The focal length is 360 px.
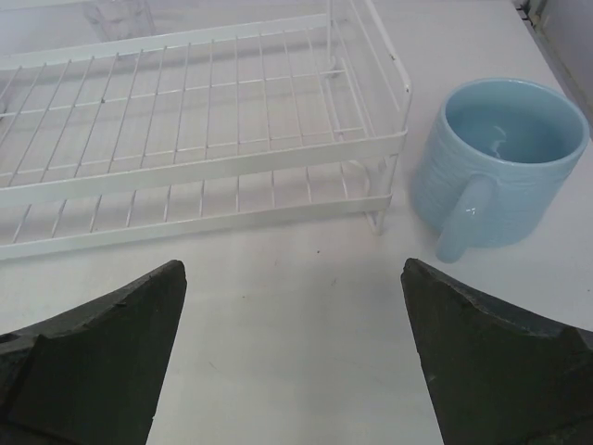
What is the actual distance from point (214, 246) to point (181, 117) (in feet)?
0.526

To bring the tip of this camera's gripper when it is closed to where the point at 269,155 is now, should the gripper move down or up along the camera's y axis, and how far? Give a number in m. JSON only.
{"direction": "up", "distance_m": 0.054}

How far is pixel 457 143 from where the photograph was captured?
0.229 m

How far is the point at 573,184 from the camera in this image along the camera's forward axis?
30.3 centimetres

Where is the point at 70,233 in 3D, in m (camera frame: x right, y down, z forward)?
(-0.192, 0.009, 0.301)

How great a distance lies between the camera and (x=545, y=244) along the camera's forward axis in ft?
0.890

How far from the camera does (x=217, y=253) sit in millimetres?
282

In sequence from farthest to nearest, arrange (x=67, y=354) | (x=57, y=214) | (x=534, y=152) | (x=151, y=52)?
1. (x=151, y=52)
2. (x=57, y=214)
3. (x=534, y=152)
4. (x=67, y=354)

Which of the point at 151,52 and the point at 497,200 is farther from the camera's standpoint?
the point at 151,52

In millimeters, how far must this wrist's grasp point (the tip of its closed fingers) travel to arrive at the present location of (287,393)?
115

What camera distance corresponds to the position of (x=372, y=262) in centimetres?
27.0

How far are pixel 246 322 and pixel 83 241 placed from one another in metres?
0.149

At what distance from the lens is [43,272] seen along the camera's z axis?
0.922 ft

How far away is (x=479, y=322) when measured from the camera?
88 mm

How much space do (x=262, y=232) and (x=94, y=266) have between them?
0.134 metres

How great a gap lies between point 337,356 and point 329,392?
2.2 centimetres

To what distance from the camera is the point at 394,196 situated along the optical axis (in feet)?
1.002

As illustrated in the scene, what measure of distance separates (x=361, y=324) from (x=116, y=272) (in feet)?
0.618

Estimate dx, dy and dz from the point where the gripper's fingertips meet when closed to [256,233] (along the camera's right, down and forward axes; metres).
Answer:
(-0.033, -0.008, 0.141)

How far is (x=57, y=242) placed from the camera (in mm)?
284

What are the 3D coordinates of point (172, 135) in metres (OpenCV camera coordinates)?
(-0.128, -0.088, 0.365)

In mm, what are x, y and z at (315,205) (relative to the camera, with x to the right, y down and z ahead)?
(13, -14, 287)

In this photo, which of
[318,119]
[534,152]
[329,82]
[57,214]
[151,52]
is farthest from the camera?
[151,52]

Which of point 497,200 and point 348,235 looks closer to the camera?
point 497,200

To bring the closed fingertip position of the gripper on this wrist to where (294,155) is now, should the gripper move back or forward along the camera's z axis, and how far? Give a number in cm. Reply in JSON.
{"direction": "forward", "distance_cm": 5.6}

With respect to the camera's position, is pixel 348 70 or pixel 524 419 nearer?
pixel 524 419

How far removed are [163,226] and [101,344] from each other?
0.208m
